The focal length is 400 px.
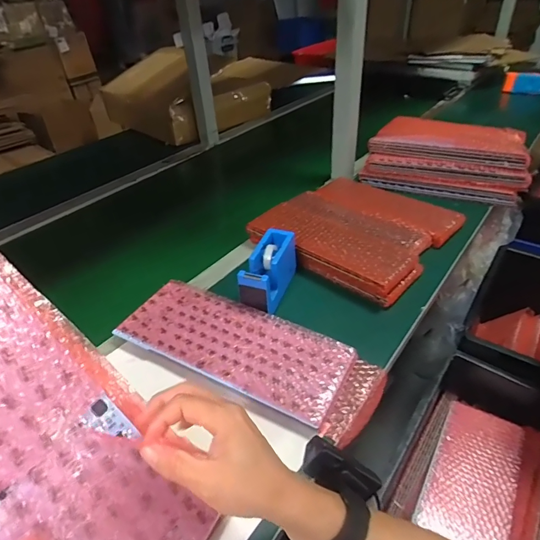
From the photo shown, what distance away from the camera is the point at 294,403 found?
45.1cm

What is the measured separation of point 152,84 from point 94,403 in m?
1.15

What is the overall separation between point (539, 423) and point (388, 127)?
0.74 m

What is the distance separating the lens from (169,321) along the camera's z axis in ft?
1.85

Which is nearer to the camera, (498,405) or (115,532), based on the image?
(115,532)

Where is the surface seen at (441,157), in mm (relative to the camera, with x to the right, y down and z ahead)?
(365, -240, 848)

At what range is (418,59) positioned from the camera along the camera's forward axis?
5.836ft

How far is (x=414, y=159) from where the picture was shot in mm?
874

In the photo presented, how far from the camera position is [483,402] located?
831 millimetres

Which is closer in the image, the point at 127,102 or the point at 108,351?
the point at 108,351

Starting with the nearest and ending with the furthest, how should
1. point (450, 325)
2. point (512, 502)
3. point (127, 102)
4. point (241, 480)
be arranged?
point (241, 480) → point (512, 502) → point (127, 102) → point (450, 325)

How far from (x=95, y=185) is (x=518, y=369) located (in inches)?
42.74

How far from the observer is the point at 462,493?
0.67 metres

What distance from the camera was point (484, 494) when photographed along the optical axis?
2.201 feet

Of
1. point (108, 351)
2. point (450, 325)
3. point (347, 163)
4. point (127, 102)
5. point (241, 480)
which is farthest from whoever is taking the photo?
point (450, 325)

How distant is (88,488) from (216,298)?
330mm

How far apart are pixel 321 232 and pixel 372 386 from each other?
0.961 feet

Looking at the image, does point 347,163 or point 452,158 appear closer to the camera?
point 452,158

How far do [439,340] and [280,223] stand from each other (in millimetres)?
1031

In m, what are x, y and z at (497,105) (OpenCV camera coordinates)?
(0.911, -0.660, 1.595)

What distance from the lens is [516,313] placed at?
1187 mm

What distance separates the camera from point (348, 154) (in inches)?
36.67

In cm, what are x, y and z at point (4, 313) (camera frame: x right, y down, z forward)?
(-20.0, 3.3, 29.8)
